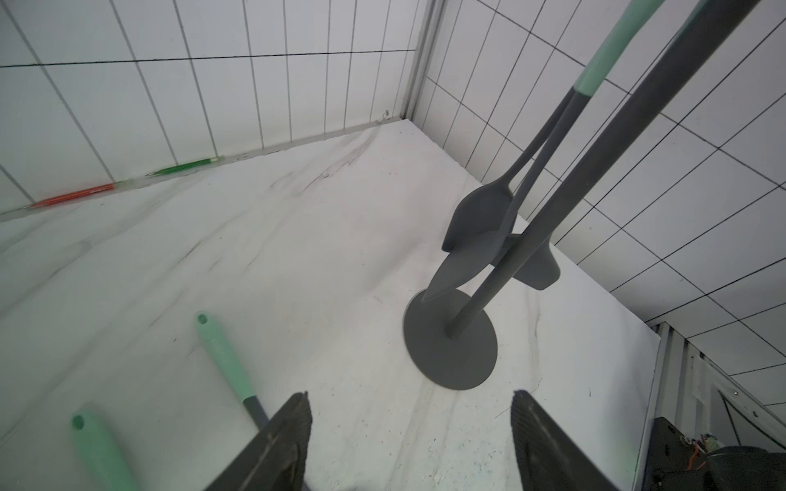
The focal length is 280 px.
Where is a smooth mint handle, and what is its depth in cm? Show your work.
Pixel: (208, 328)
Edges: (199, 311), (246, 398)
Size in the image = sqrt((246 - 199)^2 + (398 - 311)^2) = 99 px
Actual size ≈ 10.4 cm
Distance = focal length * actual size / size in the image = 280 * 10.4 / 99 = 29.4 cm
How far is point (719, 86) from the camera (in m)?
0.372
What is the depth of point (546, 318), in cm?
44.4
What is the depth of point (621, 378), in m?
0.422
